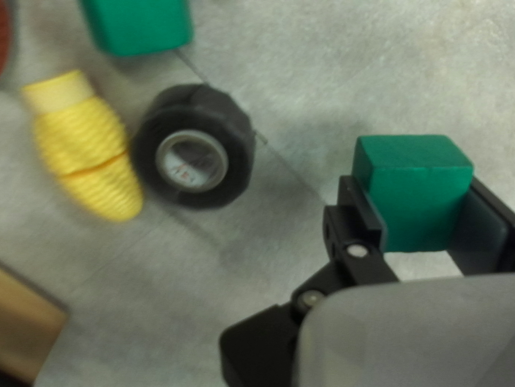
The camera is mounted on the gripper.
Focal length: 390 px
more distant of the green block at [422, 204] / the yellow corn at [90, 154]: yellow corn
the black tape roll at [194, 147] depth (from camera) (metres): 0.17
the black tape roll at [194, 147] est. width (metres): 0.05
